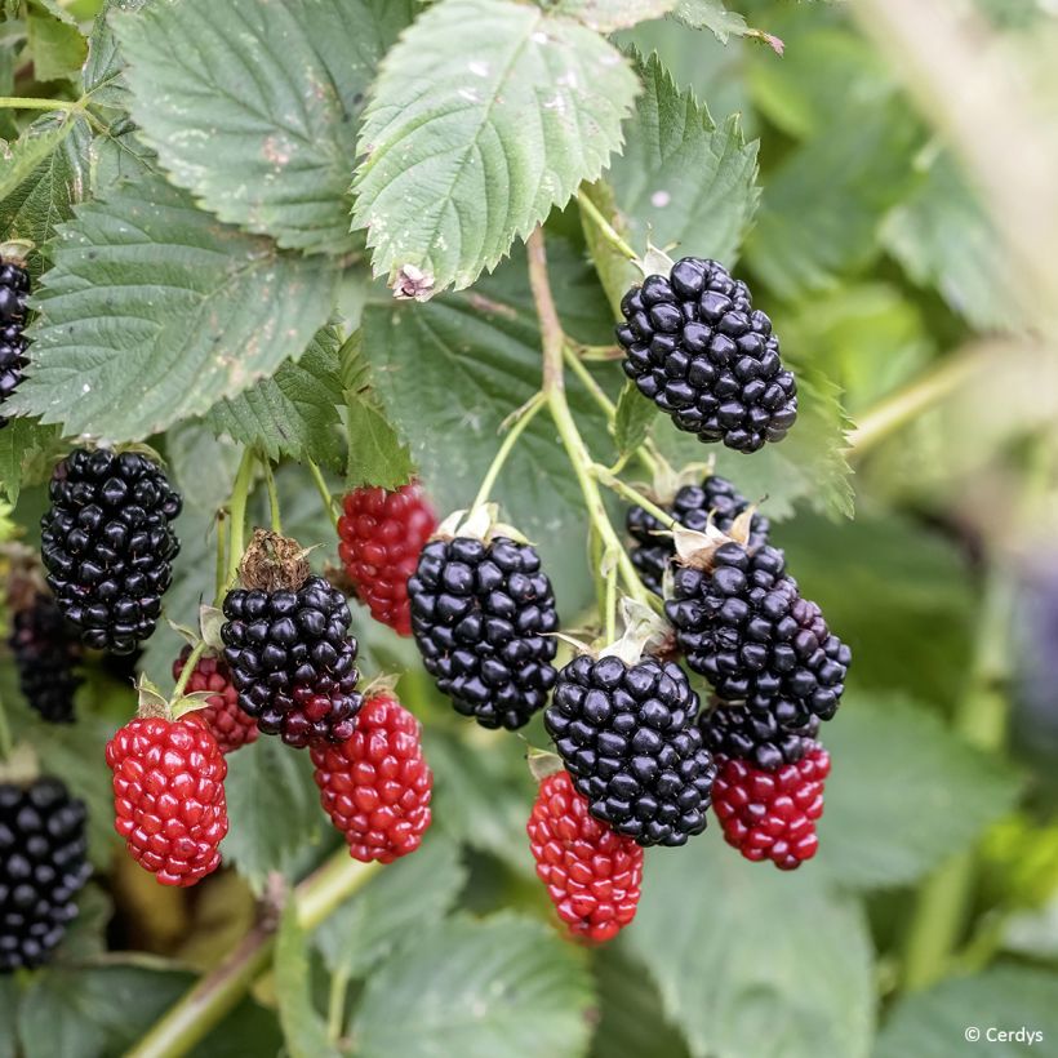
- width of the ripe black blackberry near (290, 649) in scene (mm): 17
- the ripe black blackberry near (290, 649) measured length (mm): 30
